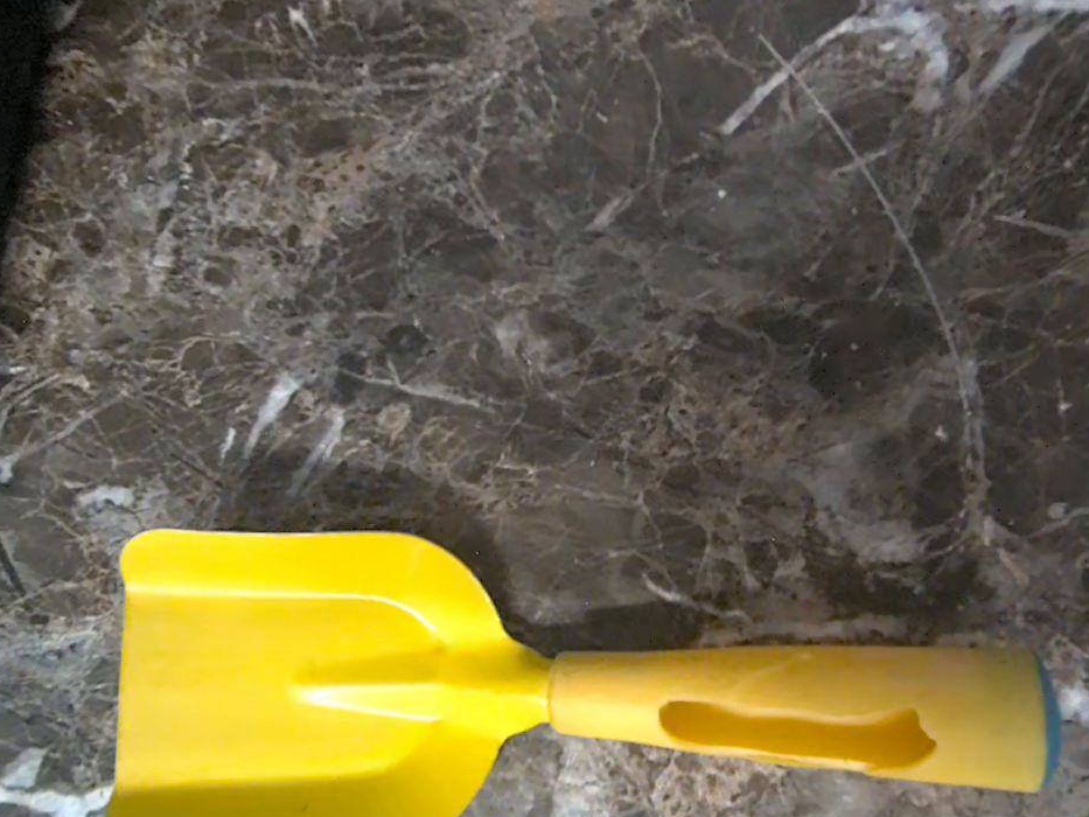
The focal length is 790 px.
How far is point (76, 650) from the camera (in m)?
0.206
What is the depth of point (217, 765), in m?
0.184
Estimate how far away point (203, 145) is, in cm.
21.4
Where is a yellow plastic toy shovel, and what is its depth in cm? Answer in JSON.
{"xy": [330, 683], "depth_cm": 18.7}
